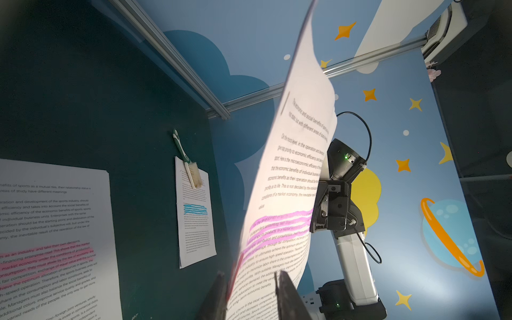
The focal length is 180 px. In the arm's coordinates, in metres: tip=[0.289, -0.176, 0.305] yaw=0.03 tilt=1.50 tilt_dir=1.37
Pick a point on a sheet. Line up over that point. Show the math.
Sheet: pixel (59, 279)
Spot straight below the gripper: (238, 278)
Offset right in the picture ≈ 0.067 m (measured in the arm's xy plane; from this camera angle, the point appears left of the landing spot)
Offset up in the picture ≈ 0.057 m
Picture right, in the arm's axes = (cos(yaw), sin(yaw)) = (cos(0.03), sin(0.03)) = (1.000, 0.030)
Picture up, in the arm's axes = (-sin(yaw), cos(yaw)) = (-0.030, 1.000)
Move = offset right * picture right + offset up * picture up = 0.067 * (1.000, 0.030) + 0.057 * (-0.030, 1.000) = (0.065, 0.059) m
Target = tip + move = (0.289, -0.176) + (0.065, 0.059) = (0.354, -0.117) m
Length of the move = sqrt(0.065^2 + 0.059^2) = 0.088 m
Lined up before moving (within 0.02 m)? 0.088 >= 0.02, so no
